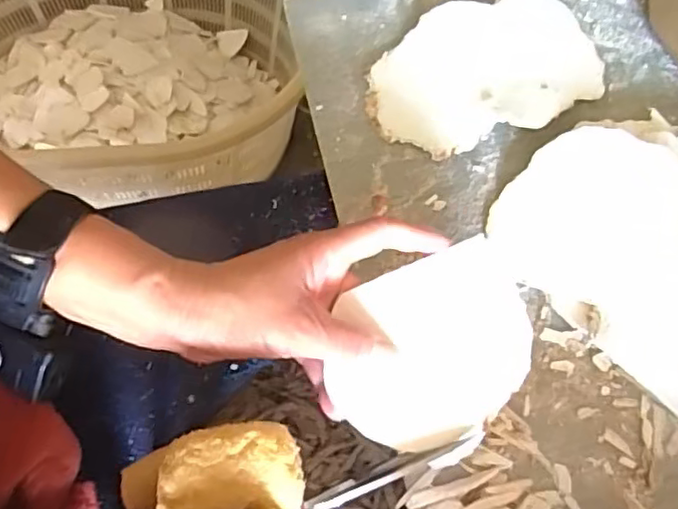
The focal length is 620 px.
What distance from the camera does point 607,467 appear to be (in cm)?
35.8

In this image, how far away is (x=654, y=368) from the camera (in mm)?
364

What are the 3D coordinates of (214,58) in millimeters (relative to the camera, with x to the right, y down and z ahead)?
(-215, -340, 1062)

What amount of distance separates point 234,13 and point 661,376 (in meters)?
0.929

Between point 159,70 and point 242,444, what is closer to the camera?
point 242,444

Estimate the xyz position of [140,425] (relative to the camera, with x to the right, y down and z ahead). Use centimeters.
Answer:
(-12.2, 10.5, 40.1)

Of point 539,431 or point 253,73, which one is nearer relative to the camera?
point 539,431

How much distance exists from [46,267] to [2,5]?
90.2cm

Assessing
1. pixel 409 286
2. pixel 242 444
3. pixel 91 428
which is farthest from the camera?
pixel 91 428

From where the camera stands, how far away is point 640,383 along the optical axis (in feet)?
1.204

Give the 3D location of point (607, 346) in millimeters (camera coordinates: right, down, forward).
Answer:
(161, 55, 374)

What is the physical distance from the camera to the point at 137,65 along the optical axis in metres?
0.990

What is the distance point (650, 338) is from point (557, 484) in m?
0.100

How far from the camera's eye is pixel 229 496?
0.264 m

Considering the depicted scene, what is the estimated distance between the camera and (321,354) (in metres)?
0.312

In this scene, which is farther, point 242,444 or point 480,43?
point 480,43

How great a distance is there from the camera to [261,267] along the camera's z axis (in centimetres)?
31.1

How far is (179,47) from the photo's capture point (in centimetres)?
104.4

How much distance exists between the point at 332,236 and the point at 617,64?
30.8 cm

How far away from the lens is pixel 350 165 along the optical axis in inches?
17.31

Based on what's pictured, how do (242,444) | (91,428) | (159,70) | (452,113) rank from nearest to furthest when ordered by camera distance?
(242,444) → (91,428) → (452,113) → (159,70)

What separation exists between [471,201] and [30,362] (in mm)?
280
